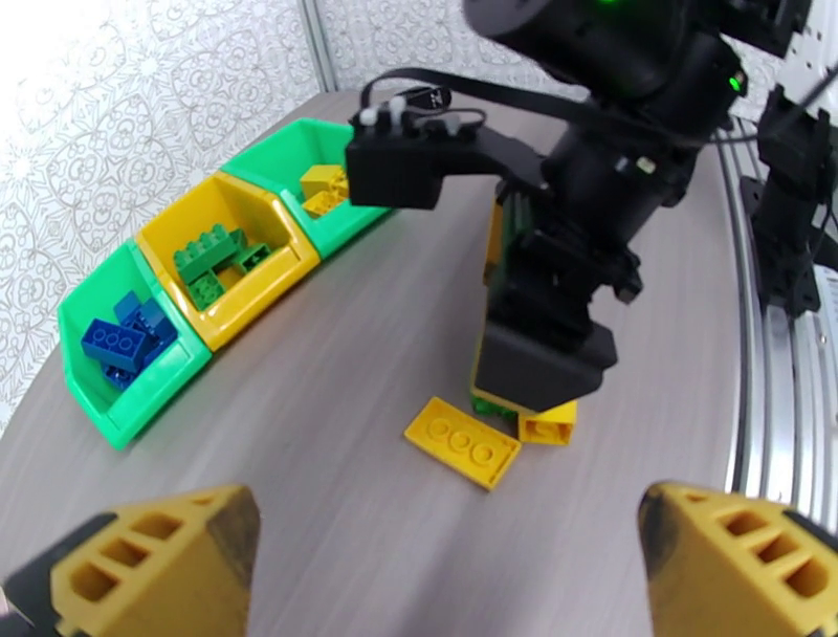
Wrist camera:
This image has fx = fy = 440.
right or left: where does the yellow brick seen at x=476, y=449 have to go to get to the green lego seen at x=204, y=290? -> Left.
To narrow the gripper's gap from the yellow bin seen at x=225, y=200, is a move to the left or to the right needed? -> Left.
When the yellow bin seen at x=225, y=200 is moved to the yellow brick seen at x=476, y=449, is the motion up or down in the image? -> Down.
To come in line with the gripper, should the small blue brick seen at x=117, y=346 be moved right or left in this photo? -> Right.
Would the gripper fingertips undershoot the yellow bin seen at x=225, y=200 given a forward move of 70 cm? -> No.
